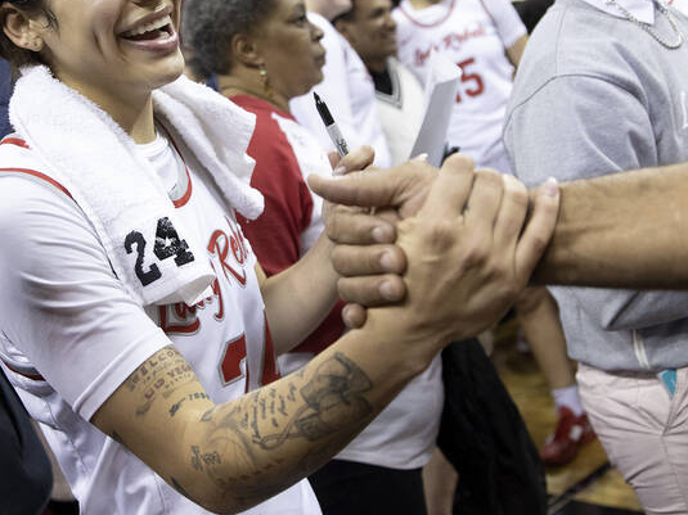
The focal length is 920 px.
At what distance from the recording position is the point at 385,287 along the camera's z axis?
1.11 m

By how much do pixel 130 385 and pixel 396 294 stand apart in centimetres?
35

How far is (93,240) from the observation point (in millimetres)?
1201

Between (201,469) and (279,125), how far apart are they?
1196mm

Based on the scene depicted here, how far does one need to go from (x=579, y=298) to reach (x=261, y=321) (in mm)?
773

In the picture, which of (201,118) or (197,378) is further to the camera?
(201,118)

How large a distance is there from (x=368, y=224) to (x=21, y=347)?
19.5 inches

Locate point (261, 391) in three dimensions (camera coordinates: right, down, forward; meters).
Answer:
(-0.10, 0.16, 1.14)

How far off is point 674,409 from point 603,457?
5.76 ft

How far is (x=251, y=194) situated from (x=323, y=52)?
1118mm

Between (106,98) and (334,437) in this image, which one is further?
(106,98)

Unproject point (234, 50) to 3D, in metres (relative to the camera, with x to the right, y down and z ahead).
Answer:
(-0.30, -0.57, 2.49)

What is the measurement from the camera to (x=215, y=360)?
135 cm

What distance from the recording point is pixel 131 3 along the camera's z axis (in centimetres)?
141

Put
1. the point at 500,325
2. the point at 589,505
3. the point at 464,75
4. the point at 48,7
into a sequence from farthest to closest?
the point at 500,325, the point at 464,75, the point at 589,505, the point at 48,7

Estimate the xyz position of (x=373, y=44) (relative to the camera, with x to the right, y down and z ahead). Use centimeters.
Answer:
(12, -87, 372)

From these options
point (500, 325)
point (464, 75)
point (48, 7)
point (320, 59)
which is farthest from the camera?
point (500, 325)

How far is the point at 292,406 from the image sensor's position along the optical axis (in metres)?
1.10

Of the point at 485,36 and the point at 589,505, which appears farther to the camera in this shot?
the point at 485,36

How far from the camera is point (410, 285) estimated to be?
1117mm

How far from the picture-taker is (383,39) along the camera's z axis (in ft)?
12.2

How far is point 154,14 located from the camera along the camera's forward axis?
4.70ft

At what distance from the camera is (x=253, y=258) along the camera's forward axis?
1.57 metres
